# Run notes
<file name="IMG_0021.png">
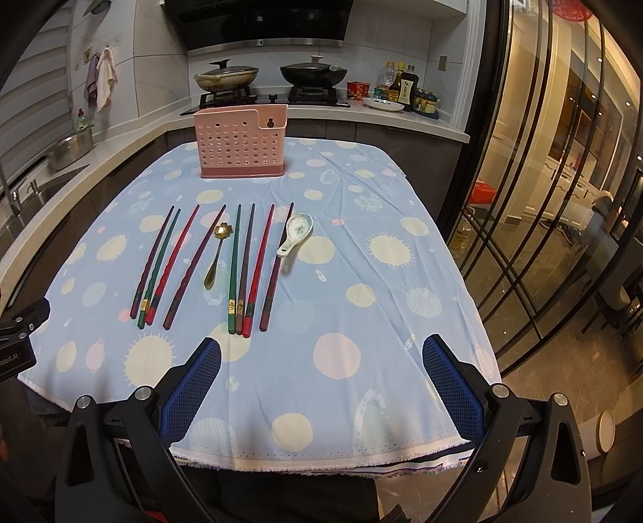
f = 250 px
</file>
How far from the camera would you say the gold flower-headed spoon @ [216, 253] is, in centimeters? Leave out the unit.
31.4
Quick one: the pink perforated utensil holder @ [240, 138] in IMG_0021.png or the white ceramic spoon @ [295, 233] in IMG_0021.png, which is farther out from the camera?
pink perforated utensil holder
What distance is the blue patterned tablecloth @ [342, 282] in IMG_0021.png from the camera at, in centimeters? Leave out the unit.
29.7
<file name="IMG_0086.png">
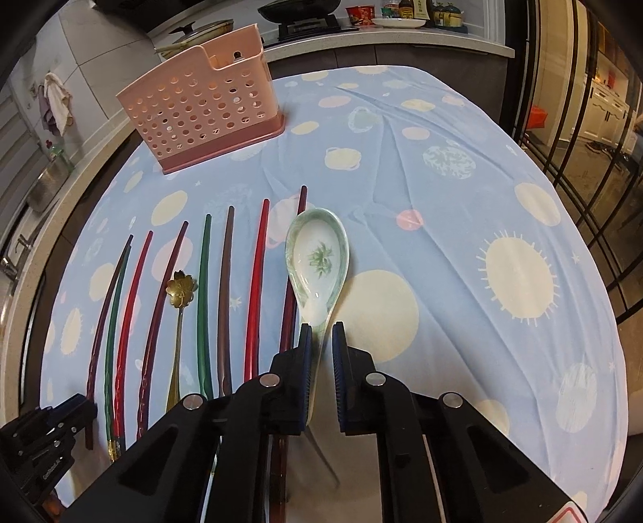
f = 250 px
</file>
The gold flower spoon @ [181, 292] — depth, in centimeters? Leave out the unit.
16.1
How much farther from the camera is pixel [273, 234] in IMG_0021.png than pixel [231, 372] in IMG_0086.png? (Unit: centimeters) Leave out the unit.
21.7
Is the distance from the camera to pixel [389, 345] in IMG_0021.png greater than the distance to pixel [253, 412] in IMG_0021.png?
yes
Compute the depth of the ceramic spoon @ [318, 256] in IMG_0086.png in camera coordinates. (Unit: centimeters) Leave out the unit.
15.2
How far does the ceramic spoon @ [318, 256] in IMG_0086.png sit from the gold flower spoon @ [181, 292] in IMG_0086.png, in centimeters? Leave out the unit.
10.3
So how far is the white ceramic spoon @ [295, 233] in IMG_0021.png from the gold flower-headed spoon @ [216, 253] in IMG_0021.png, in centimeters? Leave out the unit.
11.4
